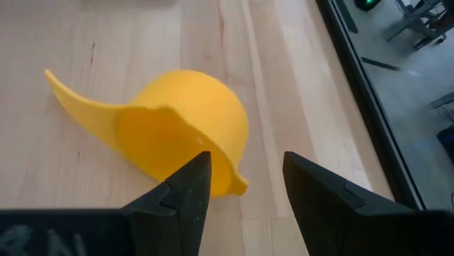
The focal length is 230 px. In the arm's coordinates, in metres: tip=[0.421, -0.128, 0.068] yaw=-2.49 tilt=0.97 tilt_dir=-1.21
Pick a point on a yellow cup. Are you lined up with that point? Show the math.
Yellow cup: pixel (183, 118)
Where the gripper would land if it went straight down: (214, 193)
Gap right in the picture ≈ -0.032 m
Gap up in the picture ≈ 0.024 m
Picture right, in the arm's axes = (cos(yaw), sin(yaw)) = (cos(-2.49), sin(-2.49)) = (-0.795, -0.606)
Picture up, in the arm's axes = (-sin(yaw), cos(yaw)) = (0.606, -0.795)
Move = gap right * picture right + gap up * picture up = -0.032 * (-0.795, -0.606) + 0.024 * (0.606, -0.795) = (0.040, 0.000) m
Target = tip + move = (0.421, -0.128) + (0.040, 0.000) = (0.461, -0.128) m
Length of the move = sqrt(0.040^2 + 0.000^2) = 0.040 m
Lined up (within 0.02 m)? 0.040 >= 0.02, so no
